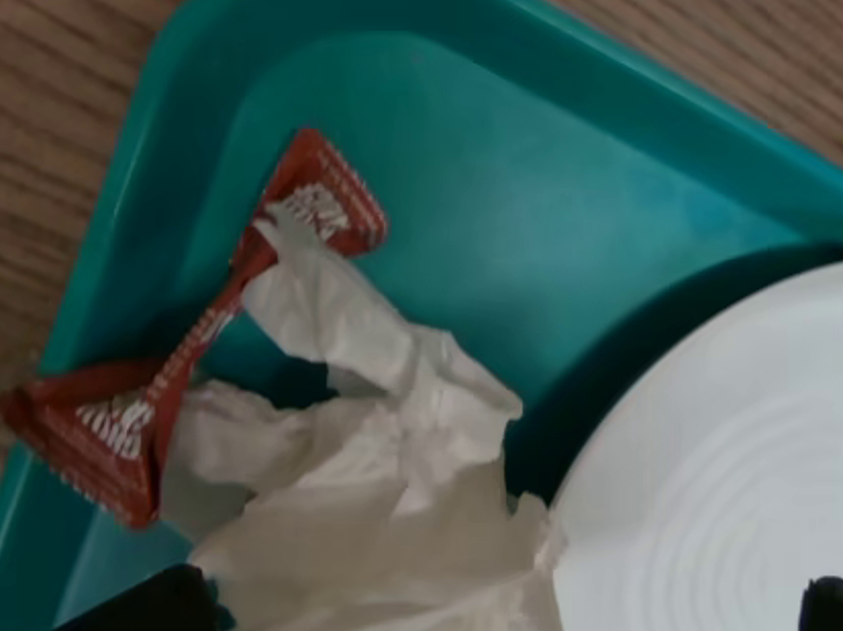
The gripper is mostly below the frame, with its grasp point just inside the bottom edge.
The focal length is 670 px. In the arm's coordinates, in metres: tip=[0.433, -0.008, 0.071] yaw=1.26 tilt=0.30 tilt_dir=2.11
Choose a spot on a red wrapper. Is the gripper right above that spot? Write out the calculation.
Red wrapper: at (90, 417)
Where the gripper would land: (472, 515)
Offset right in the picture ≈ -0.070 m
Offset up in the picture ≈ 0.016 m
Picture right, in the arm's axes = (cos(yaw), sin(yaw)) = (cos(1.26), sin(1.26)) = (0.306, 0.952)
Picture up, in the arm's axes = (-sin(yaw), cos(yaw)) = (-0.952, 0.306)
Move = offset right · picture right + offset up · picture up = -0.070 · (0.306, 0.952) + 0.016 · (-0.952, 0.306) = (-0.037, -0.062) m
New position = tip + move = (0.433, -0.008) + (-0.037, -0.062) = (0.396, -0.070) m
Distance to move = √((-0.037)² + (-0.062)²) = 0.072 m
Lined up (within 0.02 m)? 0.072 ≥ 0.02, so no
